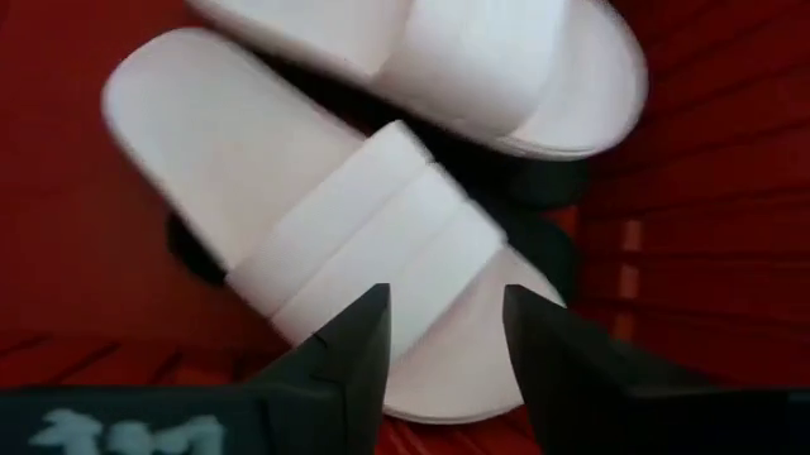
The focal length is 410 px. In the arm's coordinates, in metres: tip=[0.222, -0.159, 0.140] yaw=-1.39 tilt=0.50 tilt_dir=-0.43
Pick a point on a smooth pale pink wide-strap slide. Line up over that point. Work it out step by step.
Smooth pale pink wide-strap slide: pixel (324, 209)
Spot straight below the gripper: (401, 284)
Gap right in the image ≈ -0.027 m
Gap up in the image ≈ 0.027 m
Image right, in the arm's axes = (cos(yaw), sin(yaw)) = (cos(-1.39), sin(-1.39)) = (0.180, -0.984)
Image up, in the arm's axes = (-sin(yaw), cos(yaw)) = (0.984, 0.180)
Move = gap right × image right + gap up × image up = -0.027 × (0.180, -0.984) + 0.027 × (0.984, 0.180) = (0.022, 0.031) m
Goal = tip + move = (0.222, -0.159) + (0.022, 0.031) = (0.244, -0.128) m
Length of the move = √(0.022² + 0.031²) = 0.038 m
Already lined up (within 0.02 m)? 0.038 ≥ 0.02, so no
